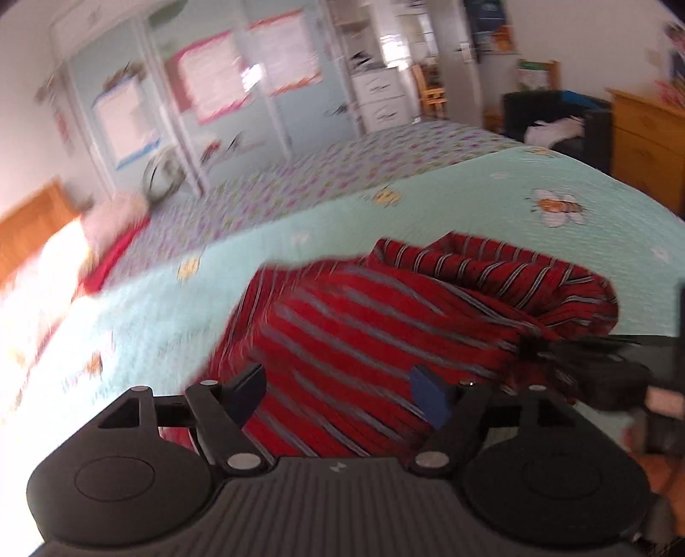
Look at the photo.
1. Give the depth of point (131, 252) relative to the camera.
approx. 43.7in
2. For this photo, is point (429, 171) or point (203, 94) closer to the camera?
point (429, 171)
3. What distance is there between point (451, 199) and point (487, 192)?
approx. 3.8in
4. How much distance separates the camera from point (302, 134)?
approx. 81.3in
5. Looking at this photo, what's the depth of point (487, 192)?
approx. 27.0in
